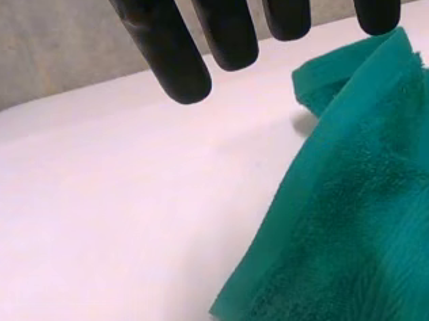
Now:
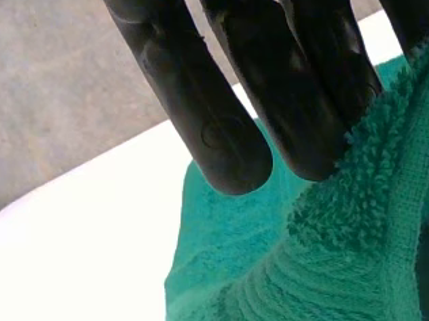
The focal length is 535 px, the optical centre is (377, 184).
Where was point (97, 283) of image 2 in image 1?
[88, 212]
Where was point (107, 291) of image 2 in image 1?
[98, 223]
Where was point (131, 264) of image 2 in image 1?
[124, 201]
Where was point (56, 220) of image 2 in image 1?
[51, 138]
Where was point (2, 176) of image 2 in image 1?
[1, 81]
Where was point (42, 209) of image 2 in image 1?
[38, 123]
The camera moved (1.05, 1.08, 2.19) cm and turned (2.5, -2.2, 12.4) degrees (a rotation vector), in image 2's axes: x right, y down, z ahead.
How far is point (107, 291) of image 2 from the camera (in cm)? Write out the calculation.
Match in image 1: (98, 223)
Lens distortion: small
Corrected for the turn = (98, 223) rotated by (-2.5, 2.2, -12.4) degrees = (139, 302)
Parallax in x = 139 − 107 = 32 px
Pixels from centre = 139 − 377 = -238 px
Depth = (focal length × move right − pixels from centre × move ahead) ÷ parallax = (535 × 1.05 − (-238) × 2.19) ÷ 32 = (561.75 − (-521.22)) ÷ 32 = 1082.97 ÷ 32 = 33.8 cm
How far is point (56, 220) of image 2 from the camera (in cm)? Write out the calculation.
Match in image 1: (51, 138)
Lens distortion: small
Corrected for the turn = (51, 138) rotated by (-2.5, 2.2, -12.4) degrees = (79, 229)
Parallax in x = 79 − 56 = 23 px
Pixels from centre = 79 − 377 = -298 px
Depth = (focal length × move right − pixels from centre × move ahead) ÷ parallax = (535 × 1.05 − (-298) × 2.19) ÷ 23 = (561.75 − (-652.62)) ÷ 23 = 1214.37 ÷ 23 = 52.8 cm
